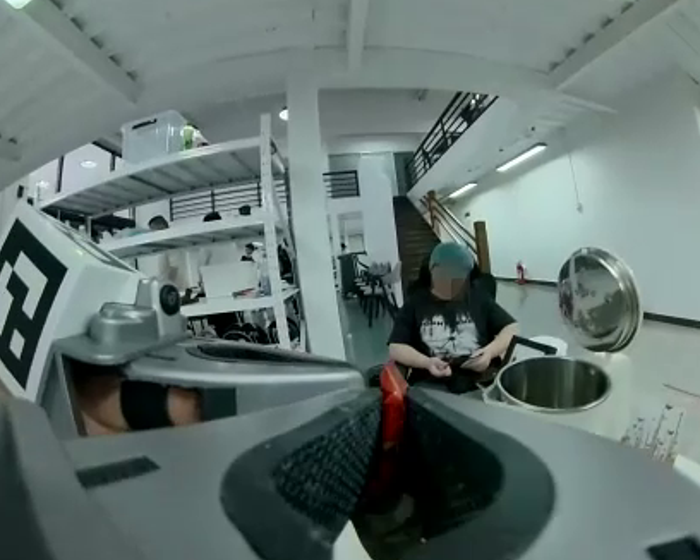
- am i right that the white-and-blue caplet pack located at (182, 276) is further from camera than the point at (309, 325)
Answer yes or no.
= not in frame
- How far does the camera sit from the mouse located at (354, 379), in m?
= can't see any mouse
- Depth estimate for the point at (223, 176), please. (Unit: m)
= 1.71
